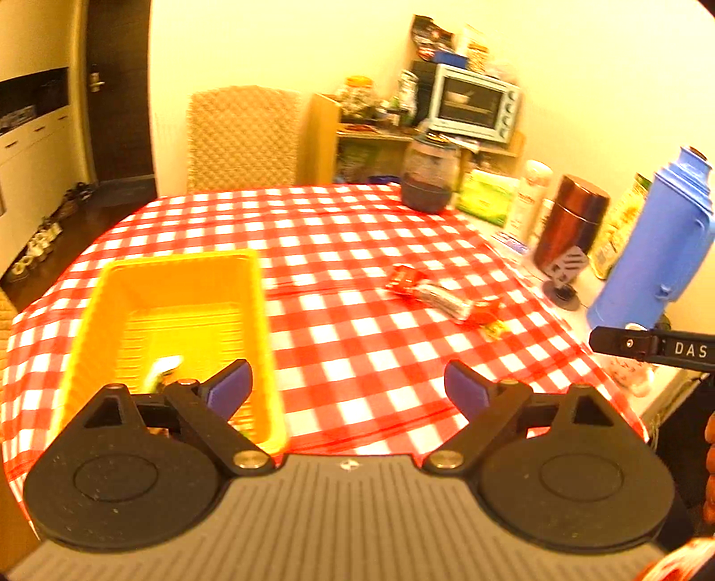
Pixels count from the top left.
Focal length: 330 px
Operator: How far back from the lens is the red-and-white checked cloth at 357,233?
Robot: Looks like 61cm.
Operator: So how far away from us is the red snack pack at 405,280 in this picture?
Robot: It's 47cm away.
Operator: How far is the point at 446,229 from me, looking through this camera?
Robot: Depth: 67cm.
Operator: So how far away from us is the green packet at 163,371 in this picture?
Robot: It's 29cm away.
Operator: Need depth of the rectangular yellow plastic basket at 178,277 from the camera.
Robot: I'd say 39cm.
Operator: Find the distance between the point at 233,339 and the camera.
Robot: I'd estimate 37cm.
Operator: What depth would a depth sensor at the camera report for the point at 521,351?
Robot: Estimated at 41cm.
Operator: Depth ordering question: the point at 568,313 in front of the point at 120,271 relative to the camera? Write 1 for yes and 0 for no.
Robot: 0
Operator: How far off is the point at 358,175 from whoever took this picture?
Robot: About 155cm.
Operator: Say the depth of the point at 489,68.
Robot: It's 117cm away.
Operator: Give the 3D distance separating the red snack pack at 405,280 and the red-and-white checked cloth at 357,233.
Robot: Around 18cm.
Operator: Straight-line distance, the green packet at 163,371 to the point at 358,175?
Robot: Roughly 142cm in a straight line.
